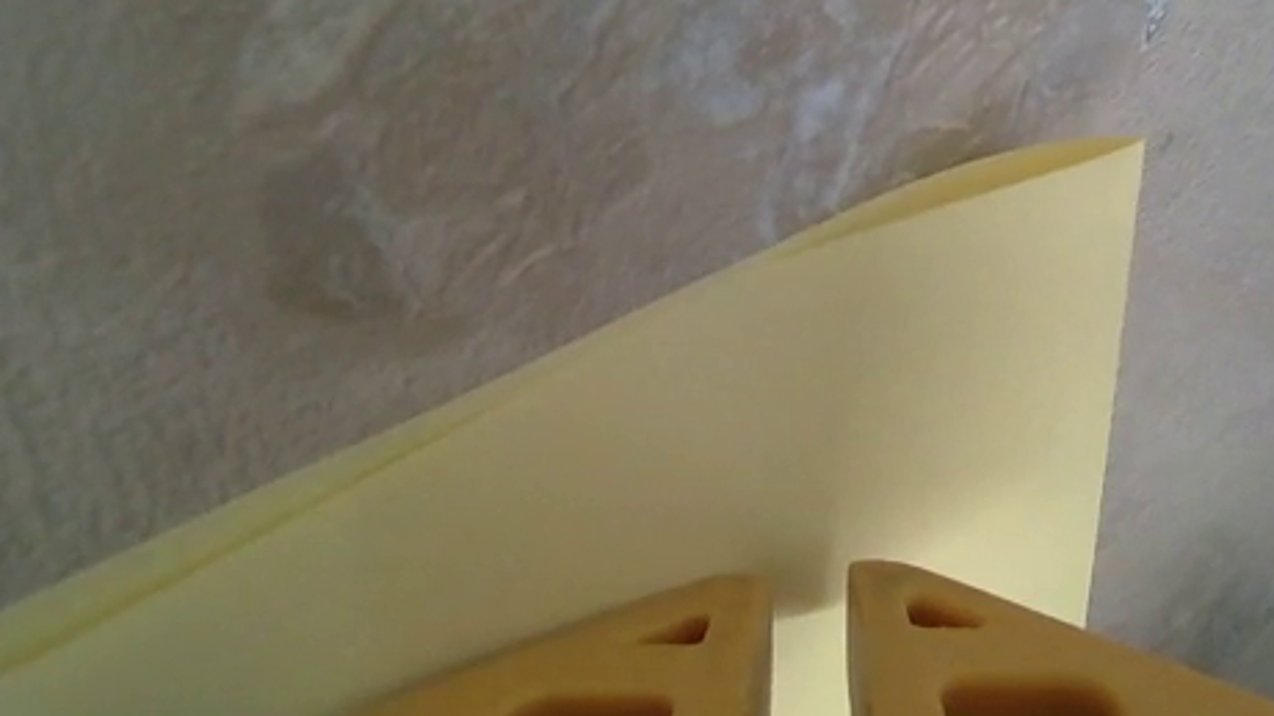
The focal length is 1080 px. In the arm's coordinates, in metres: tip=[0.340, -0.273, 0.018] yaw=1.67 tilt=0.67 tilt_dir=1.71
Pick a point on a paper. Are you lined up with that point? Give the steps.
Paper: at (891, 388)
Where the gripper would land if lowered vertically: (789, 601)
Error right in the picture ≈ 0.011 m
Error up in the picture ≈ 0.019 m
Picture right, in the arm's axes = (cos(yaw), sin(yaw)) = (cos(1.67), sin(1.67)) = (-0.099, 0.995)
Picture up, in the arm's axes = (-sin(yaw), cos(yaw)) = (-0.995, -0.099)
Move = error right × picture right + error up × picture up = 0.011 × (-0.099, 0.995) + 0.019 × (-0.995, -0.099) = (-0.020, 0.009) m
Target = tip + move = (0.340, -0.273) + (-0.020, 0.009) = (0.320, -0.264) m
Length of the move = √((-0.020)² + 0.009²) = 0.022 m
Lined up (within 0.02 m)? 0.022 ≥ 0.02, so no
